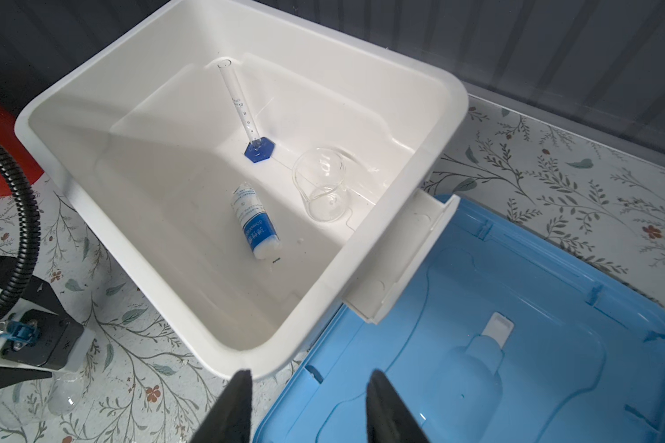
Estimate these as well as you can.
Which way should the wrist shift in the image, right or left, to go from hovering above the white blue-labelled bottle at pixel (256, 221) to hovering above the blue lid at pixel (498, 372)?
right
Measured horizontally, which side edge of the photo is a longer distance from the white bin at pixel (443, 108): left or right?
left
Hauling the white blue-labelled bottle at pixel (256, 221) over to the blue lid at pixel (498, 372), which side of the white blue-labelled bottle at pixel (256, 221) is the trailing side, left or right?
left
